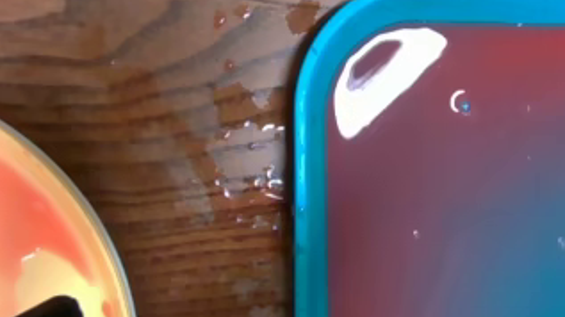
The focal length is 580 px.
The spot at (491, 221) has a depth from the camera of twenty-two centimetres.
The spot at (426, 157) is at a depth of twenty-two centimetres.
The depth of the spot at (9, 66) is twenty-one centimetres.
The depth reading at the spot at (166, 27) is twenty-one centimetres.
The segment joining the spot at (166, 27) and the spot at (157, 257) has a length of eight centimetres.
